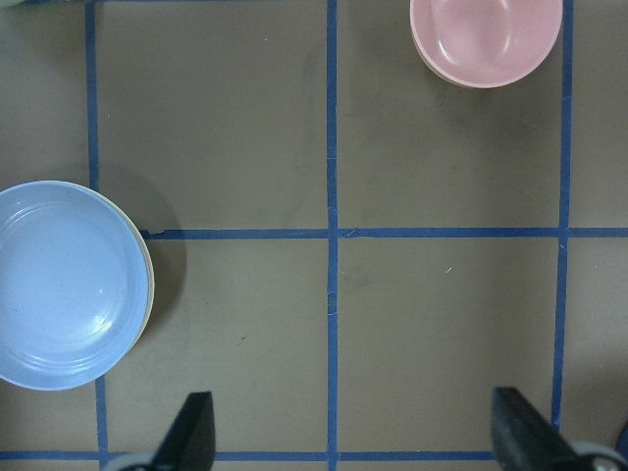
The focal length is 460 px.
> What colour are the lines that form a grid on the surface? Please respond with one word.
Blue
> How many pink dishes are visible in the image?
There is one pink dish visible.
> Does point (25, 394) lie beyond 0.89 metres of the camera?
No
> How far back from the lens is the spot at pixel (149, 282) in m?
Roughly 0.450 metres.
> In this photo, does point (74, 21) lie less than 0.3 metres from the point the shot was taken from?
No
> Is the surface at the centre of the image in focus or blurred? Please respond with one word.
Focused
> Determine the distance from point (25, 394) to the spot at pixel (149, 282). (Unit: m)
Estimated: 0.199 metres.
